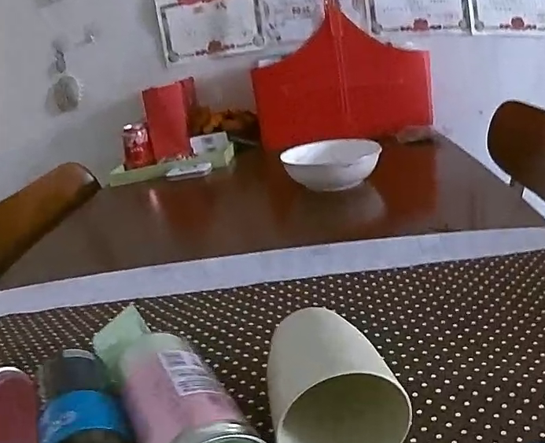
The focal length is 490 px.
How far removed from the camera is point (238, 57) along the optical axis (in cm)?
128.2

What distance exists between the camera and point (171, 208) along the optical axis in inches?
33.29

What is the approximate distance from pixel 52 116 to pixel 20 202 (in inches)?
20.35

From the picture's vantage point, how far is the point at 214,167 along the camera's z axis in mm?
1081

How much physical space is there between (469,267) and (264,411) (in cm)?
27.4

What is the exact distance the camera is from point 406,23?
3.964ft

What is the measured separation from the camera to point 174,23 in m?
1.26

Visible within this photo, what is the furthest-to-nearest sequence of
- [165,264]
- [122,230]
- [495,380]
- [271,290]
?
[122,230] → [165,264] → [271,290] → [495,380]

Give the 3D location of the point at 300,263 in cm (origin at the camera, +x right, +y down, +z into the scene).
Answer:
(3.2, 4.8, 54.6)

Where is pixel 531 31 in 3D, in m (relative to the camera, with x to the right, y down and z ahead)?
(0.702, -0.576, 1.166)

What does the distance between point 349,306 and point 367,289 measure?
0.120 feet

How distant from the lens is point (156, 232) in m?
0.74

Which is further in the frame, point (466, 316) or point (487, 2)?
point (487, 2)

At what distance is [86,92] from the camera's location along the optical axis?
134.2 centimetres

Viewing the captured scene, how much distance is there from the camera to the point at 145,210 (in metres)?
0.87

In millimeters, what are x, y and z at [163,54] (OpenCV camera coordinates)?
(-309, -475, 1292)

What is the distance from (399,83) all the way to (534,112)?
314 millimetres

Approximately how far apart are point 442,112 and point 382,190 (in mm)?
660

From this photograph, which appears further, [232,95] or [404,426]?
[232,95]

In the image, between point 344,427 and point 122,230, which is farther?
point 122,230

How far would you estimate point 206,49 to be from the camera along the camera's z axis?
1.28 metres

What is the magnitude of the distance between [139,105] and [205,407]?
123.3cm

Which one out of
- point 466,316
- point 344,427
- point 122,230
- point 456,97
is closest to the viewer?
point 344,427
